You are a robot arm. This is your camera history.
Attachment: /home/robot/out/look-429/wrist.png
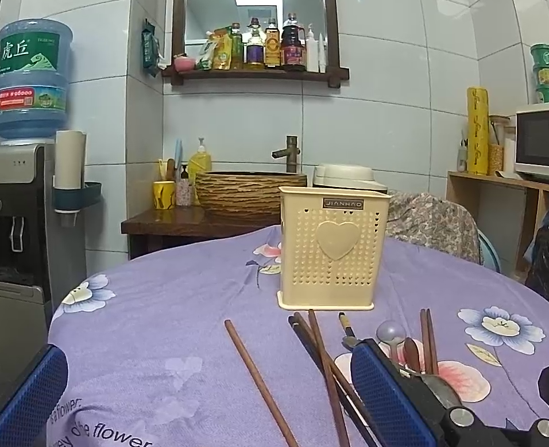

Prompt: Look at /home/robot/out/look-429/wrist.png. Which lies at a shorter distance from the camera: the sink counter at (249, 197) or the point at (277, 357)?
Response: The point at (277, 357)

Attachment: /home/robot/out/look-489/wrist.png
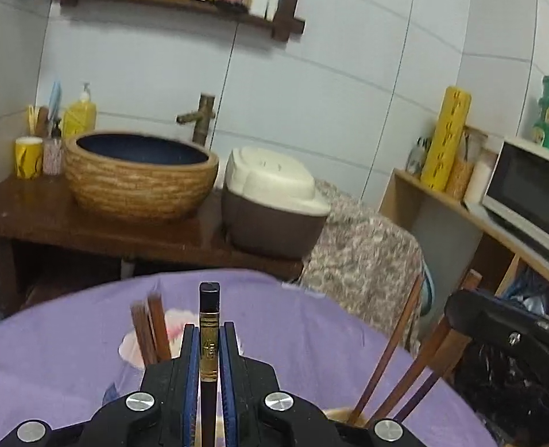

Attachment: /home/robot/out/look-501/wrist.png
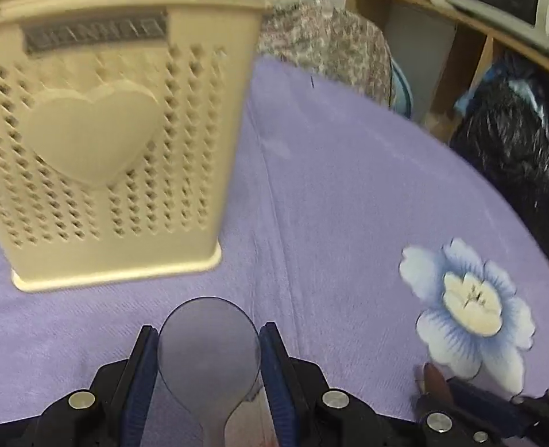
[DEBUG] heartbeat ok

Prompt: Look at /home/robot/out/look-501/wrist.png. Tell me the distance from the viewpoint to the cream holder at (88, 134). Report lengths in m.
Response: 0.123 m

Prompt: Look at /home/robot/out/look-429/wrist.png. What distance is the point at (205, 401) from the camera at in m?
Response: 0.258 m

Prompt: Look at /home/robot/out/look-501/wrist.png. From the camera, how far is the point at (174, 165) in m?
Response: 0.154 m

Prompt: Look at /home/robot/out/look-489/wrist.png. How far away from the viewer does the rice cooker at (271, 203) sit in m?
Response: 0.686 m

